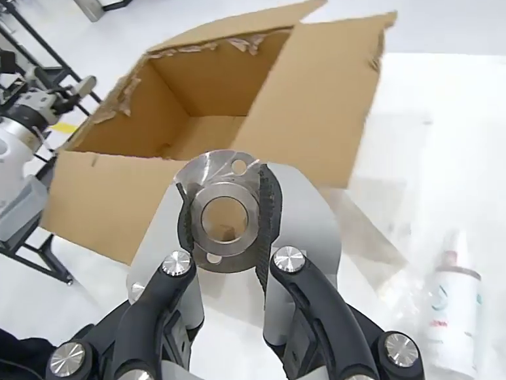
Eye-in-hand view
From the image, the width of the plastic bottle at x=453, y=304 is estimated at 4 cm.
